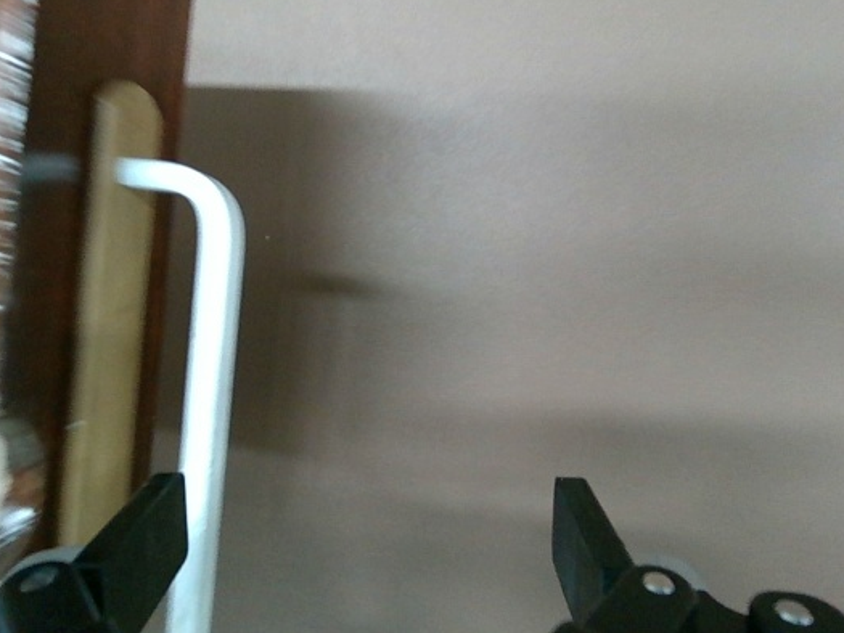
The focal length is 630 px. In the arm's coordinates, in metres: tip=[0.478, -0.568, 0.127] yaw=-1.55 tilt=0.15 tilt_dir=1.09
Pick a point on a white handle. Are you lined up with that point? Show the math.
White handle: at (219, 216)
Going straight down, the gripper lands at: (427, 380)
Gap right in the image ≈ -0.038 m
Gap up in the image ≈ 0.074 m
Image right, in the arm's axes = (cos(yaw), sin(yaw)) = (cos(-1.55), sin(-1.55)) = (0.021, -1.000)
Image up, in the arm's axes = (-sin(yaw), cos(yaw)) = (1.000, 0.021)
Move = gap right · image right + gap up · image up = -0.038 · (0.021, -1.000) + 0.074 · (1.000, 0.021) = (0.073, 0.040) m
New position = tip + move = (0.478, -0.568) + (0.073, 0.040) = (0.551, -0.528) m
Length of the move = √(0.073² + 0.040²) = 0.083 m
Lined up (within 0.02 m)? 0.083 ≥ 0.02, so no
